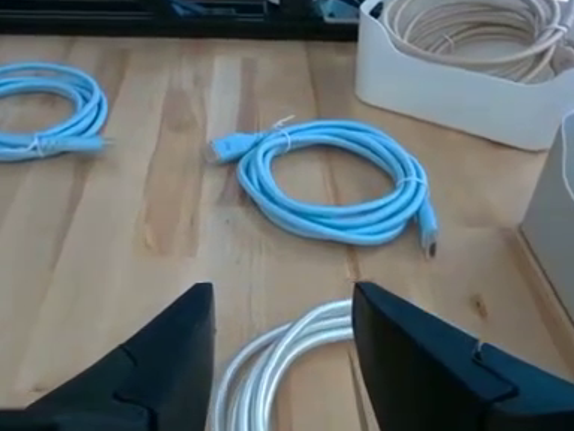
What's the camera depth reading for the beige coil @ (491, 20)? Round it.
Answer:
19in.
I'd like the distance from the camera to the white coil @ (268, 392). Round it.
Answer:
9in from the camera.
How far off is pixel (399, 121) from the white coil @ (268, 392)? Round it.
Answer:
Close to 12in.
